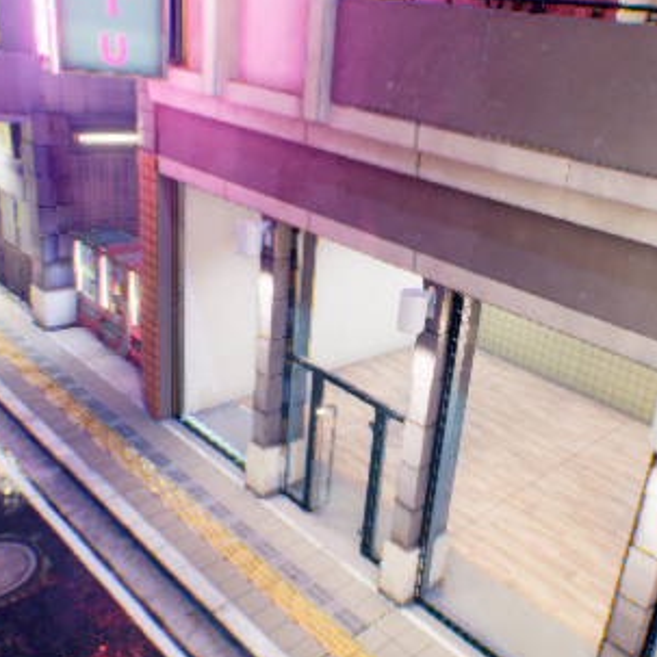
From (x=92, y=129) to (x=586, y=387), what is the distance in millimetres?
11507

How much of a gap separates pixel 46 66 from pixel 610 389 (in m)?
11.3

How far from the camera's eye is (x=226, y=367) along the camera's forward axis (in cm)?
1315

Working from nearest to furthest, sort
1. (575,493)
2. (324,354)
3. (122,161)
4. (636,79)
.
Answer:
(636,79) → (575,493) → (324,354) → (122,161)

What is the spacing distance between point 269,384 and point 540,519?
4.63 metres

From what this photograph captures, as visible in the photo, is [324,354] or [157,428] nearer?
[157,428]

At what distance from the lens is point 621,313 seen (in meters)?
5.59

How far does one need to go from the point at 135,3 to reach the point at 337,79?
3.21m

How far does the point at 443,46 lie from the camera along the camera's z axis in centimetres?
625

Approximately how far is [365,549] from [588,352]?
7257mm

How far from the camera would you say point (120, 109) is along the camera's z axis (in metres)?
15.2

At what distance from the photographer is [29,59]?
13959 mm

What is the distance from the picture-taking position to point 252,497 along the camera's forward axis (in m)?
10.7

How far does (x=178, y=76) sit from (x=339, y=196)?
3.23m

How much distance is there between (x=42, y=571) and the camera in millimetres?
9539

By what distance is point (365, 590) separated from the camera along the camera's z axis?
29.4 feet

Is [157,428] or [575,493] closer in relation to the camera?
[575,493]

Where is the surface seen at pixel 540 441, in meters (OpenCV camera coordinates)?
(4.05, 2.12, 12.56)

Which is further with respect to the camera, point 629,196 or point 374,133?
point 374,133

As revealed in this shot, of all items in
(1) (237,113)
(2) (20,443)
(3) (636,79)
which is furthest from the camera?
(2) (20,443)

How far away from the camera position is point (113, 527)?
33.8ft

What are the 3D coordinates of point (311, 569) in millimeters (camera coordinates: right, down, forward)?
(-142, 3146, 9306)

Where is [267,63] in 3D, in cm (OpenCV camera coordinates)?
(-64, -316, 852)
